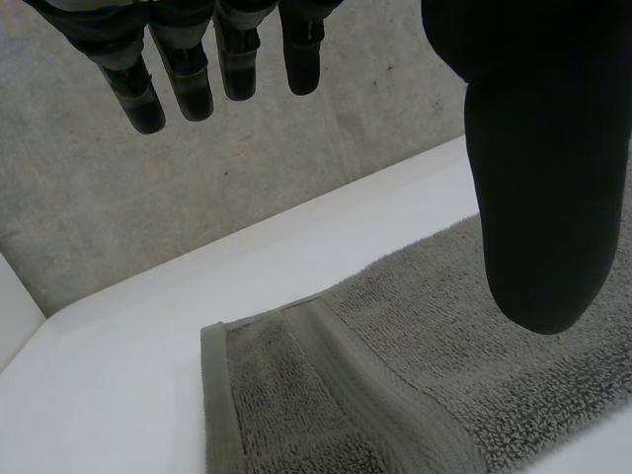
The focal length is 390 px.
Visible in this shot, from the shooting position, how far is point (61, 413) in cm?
31.2

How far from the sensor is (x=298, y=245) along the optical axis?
48.6 cm

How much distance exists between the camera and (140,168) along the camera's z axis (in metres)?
0.619

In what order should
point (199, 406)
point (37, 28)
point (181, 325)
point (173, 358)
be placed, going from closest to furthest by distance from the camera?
point (199, 406) → point (173, 358) → point (181, 325) → point (37, 28)

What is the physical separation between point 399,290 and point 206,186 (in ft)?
1.478

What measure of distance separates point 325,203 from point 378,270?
0.309m

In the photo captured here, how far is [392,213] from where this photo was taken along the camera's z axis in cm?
47.2

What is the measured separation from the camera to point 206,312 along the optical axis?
390 mm

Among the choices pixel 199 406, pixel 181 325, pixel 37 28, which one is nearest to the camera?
pixel 199 406

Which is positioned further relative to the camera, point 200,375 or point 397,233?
point 397,233

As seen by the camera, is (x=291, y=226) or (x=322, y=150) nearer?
(x=291, y=226)

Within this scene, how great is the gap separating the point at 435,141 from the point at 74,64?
62.4 cm

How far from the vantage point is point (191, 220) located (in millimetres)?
660

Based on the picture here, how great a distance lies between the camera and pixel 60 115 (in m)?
0.571

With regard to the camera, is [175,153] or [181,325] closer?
[181,325]

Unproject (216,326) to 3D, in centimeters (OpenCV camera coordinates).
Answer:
(-8.9, 7.7, 34.4)

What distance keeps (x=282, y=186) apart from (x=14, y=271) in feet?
1.466

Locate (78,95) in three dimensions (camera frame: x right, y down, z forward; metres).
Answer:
(-0.354, -0.216, 0.571)

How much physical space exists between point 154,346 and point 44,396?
0.107 metres

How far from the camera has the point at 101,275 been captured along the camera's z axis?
0.639 metres

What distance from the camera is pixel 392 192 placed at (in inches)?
22.15

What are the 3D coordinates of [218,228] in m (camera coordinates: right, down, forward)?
(-0.171, -0.020, 0.676)

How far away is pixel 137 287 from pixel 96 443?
1.126 ft
